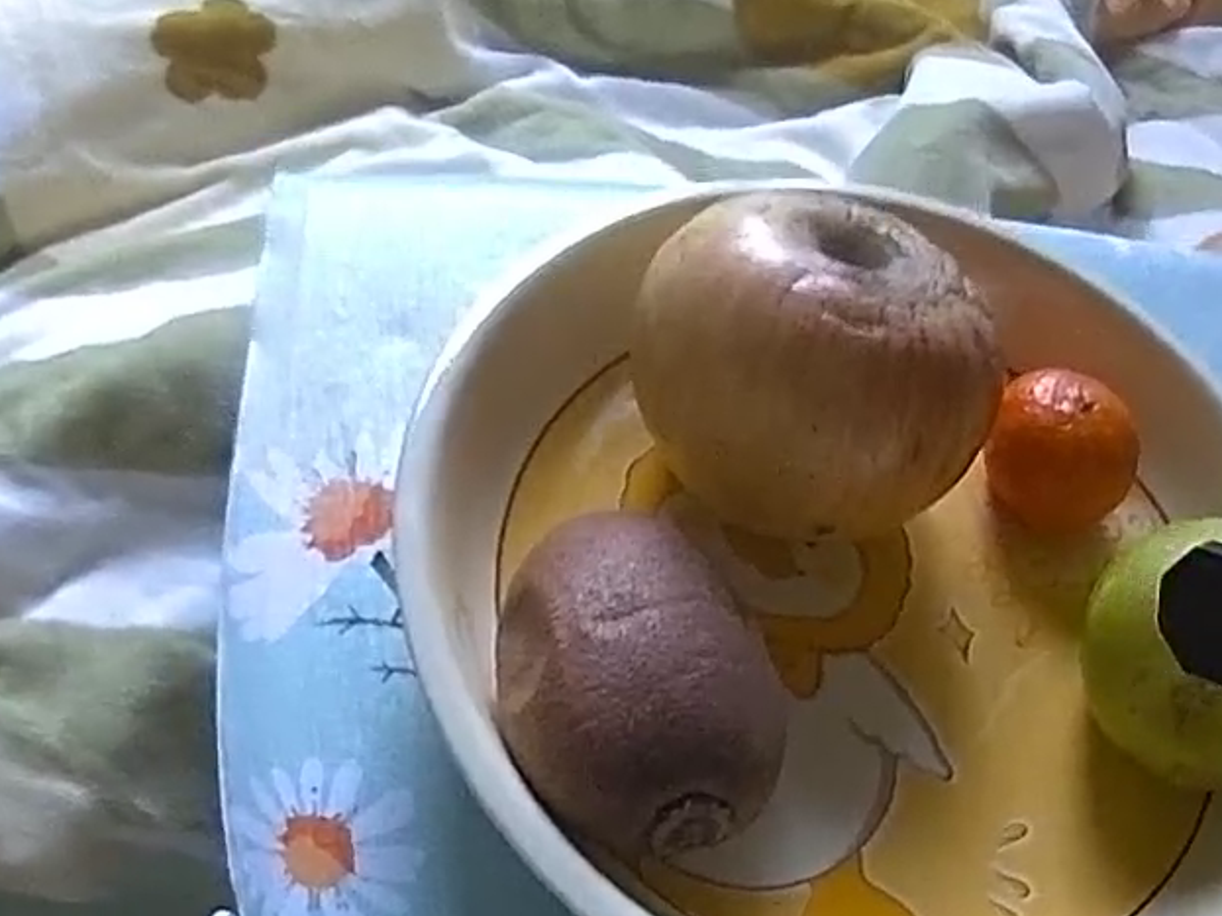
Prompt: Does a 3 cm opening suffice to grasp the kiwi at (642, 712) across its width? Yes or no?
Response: no

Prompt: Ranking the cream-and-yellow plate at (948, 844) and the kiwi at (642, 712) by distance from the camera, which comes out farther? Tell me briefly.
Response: I think the cream-and-yellow plate.

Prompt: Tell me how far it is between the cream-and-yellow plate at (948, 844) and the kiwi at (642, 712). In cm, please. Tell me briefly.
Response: roughly 7.7 cm

